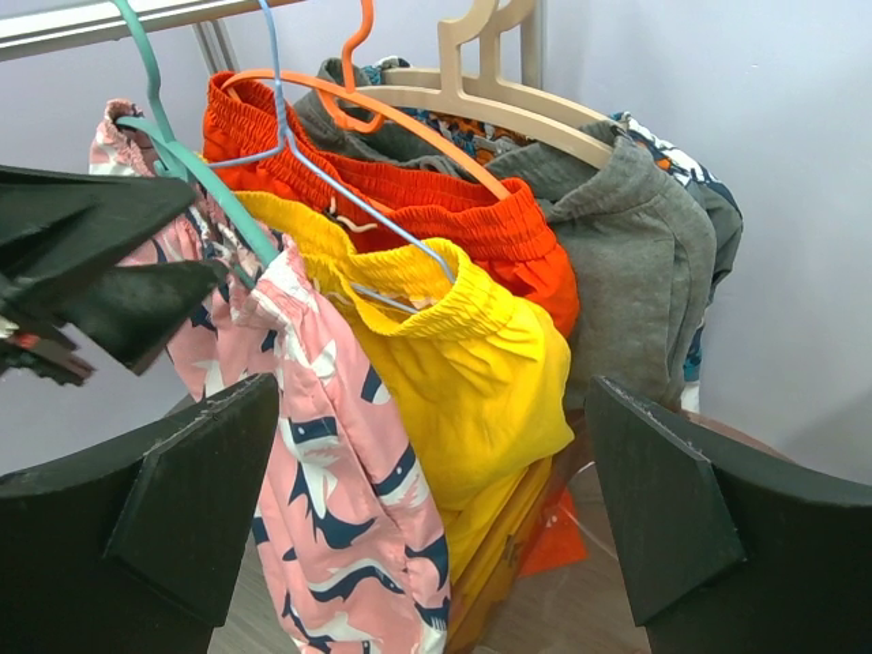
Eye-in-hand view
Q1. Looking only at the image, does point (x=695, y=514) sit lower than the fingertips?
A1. Yes.

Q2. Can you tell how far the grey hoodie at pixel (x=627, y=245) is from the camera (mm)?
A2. 374 millimeters.

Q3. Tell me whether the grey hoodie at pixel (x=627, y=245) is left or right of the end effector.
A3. Right.

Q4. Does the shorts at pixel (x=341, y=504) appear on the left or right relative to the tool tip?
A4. Left.

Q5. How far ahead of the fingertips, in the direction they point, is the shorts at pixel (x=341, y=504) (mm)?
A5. 49 millimeters.

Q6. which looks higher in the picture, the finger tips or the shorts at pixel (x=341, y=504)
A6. The finger tips.

